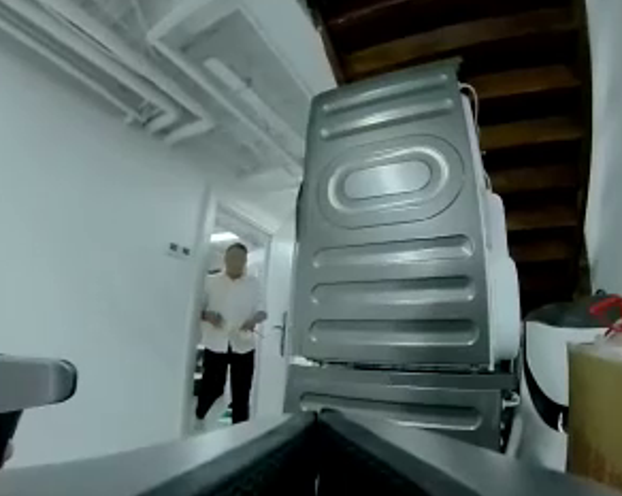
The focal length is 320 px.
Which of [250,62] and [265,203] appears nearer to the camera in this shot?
[250,62]

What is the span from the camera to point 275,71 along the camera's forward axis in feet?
6.16

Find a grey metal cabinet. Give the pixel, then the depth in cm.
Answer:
(399, 252), 72.2 cm

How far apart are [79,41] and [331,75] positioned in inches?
52.34

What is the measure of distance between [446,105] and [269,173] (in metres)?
2.04

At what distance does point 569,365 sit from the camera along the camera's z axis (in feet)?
2.20

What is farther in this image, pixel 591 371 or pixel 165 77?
pixel 165 77

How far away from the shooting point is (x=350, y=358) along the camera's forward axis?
707 millimetres

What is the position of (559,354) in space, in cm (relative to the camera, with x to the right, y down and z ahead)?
(92.1, 39.6, 98.4)

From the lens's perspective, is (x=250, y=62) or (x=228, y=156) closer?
(x=250, y=62)

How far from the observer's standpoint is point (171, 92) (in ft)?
5.46

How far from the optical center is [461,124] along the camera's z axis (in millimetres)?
736

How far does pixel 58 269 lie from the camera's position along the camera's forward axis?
1.50m

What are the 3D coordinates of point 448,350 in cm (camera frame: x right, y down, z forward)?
(28.2, 21.1, 61.6)

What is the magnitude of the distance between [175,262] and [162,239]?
186mm

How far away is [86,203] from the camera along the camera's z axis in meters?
1.64

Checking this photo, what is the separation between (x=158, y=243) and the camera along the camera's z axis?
204.3 cm

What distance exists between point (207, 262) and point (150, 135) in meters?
1.01
